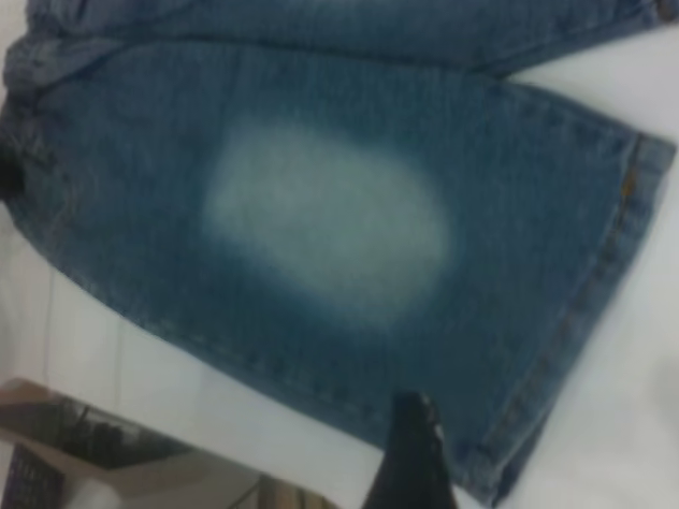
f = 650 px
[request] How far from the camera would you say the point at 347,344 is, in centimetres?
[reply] Approximately 36.9 cm.
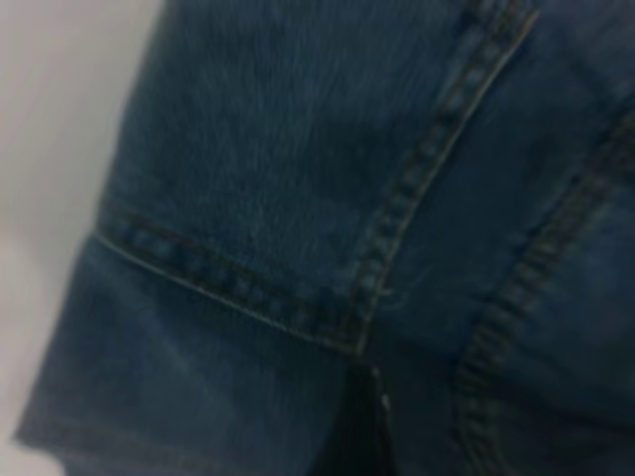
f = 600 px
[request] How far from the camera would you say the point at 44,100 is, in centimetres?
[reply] Approximately 22.6 cm.
